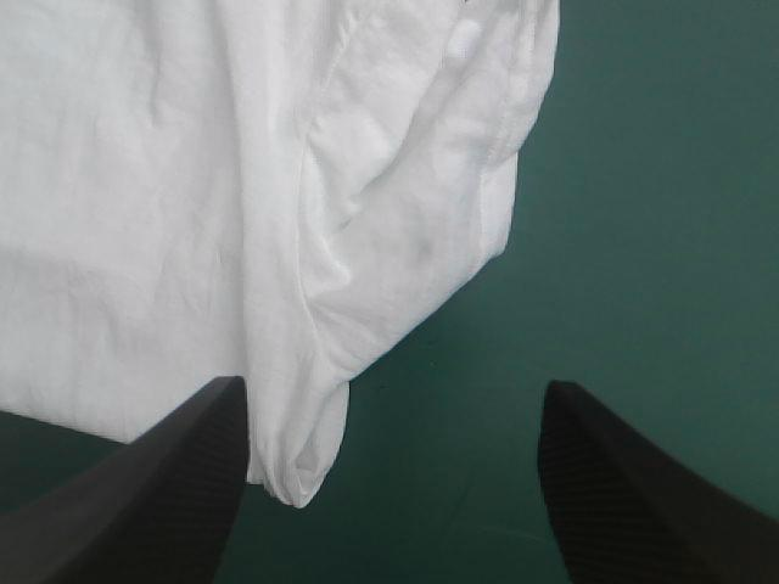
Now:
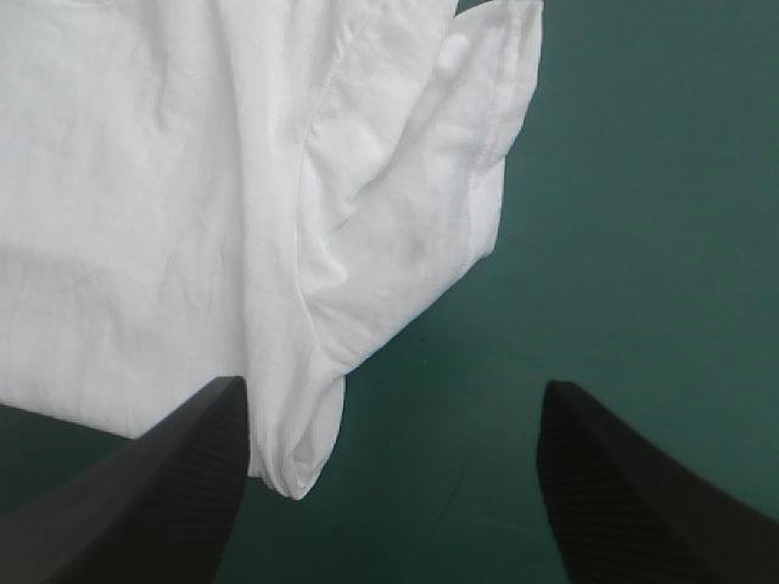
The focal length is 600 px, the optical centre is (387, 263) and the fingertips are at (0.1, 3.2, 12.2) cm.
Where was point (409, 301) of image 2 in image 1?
[416, 304]
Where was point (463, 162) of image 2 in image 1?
[474, 157]
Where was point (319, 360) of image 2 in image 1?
[322, 366]
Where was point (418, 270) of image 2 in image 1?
[425, 272]
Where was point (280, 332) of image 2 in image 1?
[281, 337]
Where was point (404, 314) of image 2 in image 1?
[411, 318]
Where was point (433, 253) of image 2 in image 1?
[442, 254]
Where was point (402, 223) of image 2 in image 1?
[409, 222]
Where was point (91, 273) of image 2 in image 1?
[85, 274]
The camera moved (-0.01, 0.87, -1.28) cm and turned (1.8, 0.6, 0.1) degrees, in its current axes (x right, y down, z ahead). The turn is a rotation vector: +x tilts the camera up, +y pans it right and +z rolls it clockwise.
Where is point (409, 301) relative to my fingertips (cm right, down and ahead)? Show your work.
In image 1: (416, 304)
Lens distortion: small
Without the rotation = (416, 304) rotated by (-1.8, -0.6, -0.1) degrees = (410, 323)
Disparity in y = 323 - 301 = 22 px
Pixels from centre = 323 - 263 = 60 px
Depth = (focal length * move down - pixels from centre * move ahead) / disparity = (600 * 0.87 - 60 * (-1.28)) / 22 = (522 - (-76.8)) / 22 = 598.8 / 22 = 27.2 cm
Right of the camera = (x - centre x) * depth / focal length = (409 - 387) * 27.2 / 600 = 1.0 cm
Down from the camera = (y - centre y) * depth / focal length = (301 - 263) * 27.2 / 600 = 1.7 cm
Offset = (right, down, depth) - fingertips = (1.0, 1.7, 27.2) - (0.1, 3.2, 12.2) = (0.9, -1.5, 15.0) cm
Between the fingers? no
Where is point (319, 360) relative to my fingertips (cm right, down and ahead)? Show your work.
In image 1: (322, 366)
Lens distortion: small
Without the rotation = (322, 366) rotated by (-1.8, -0.6, -0.1) degrees = (315, 386)
Disparity in y = 386 - 360 = 26 px
Pixels from centre = 386 - 263 = 123 px
Depth = (focal length * move down - pixels from centre * move ahead) / disparity = (600 * 0.87 - 123 * (-1.28)) / 26 = (522 - (-157.44)) / 26 = 679.44 / 26 = 26.1 cm
Right of the camera = (x - centre x) * depth / focal length = (319 - 387) * 26.1 / 600 = -3.0 cm
Down from the camera = (y - centre y) * depth / focal length = (360 - 263) * 26.1 / 600 = 4.2 cm
Offset = (right, down, depth) - fingertips = (-3.0, 4.2, 26.1) - (0.1, 3.2, 12.2) = (-3.1, 1.0, 13.9) cm
Between the fingers? no
